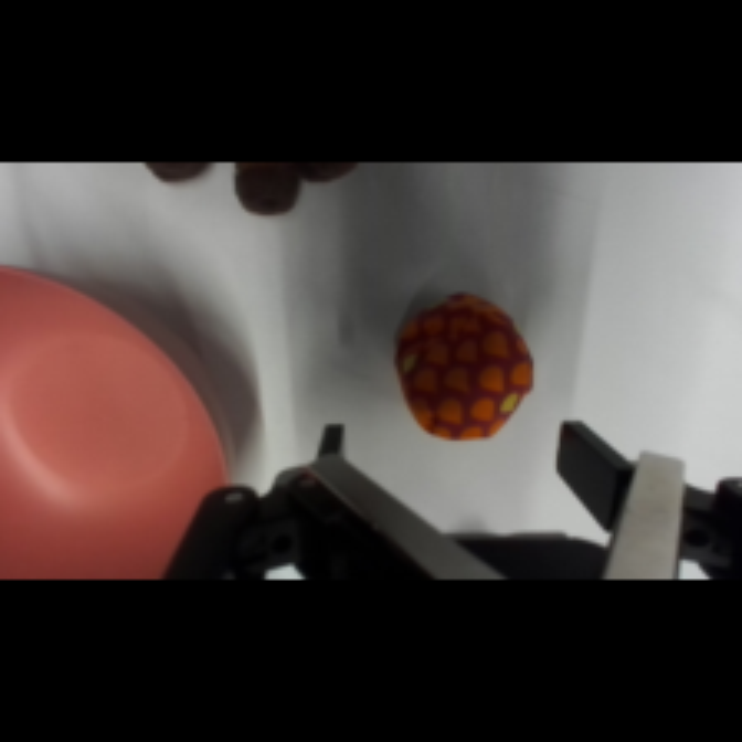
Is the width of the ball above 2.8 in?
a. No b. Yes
a
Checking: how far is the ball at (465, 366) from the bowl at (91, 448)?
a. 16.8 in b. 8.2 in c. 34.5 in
b
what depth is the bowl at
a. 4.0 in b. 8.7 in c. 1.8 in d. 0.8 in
b
